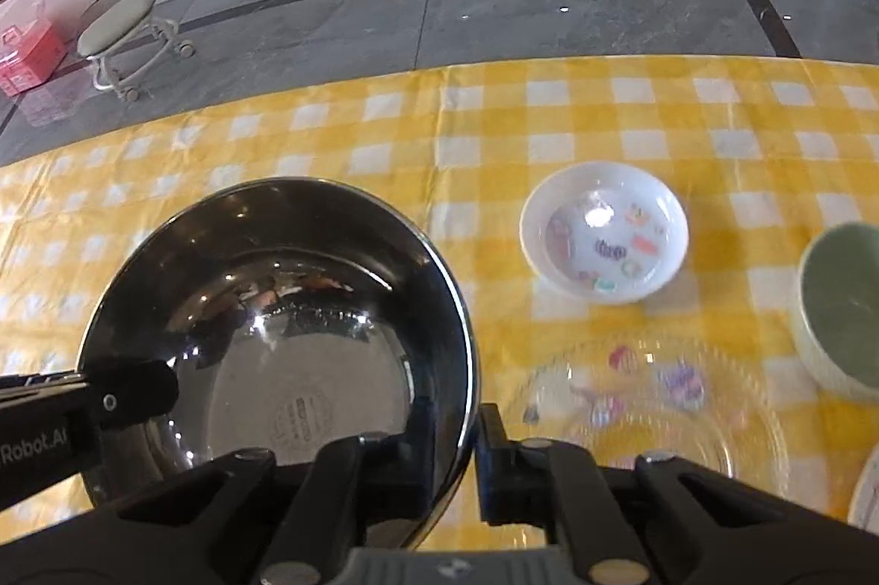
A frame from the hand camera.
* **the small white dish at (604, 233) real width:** 9.9 cm.
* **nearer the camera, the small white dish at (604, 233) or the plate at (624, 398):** The plate.
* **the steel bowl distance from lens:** 16.2 cm.
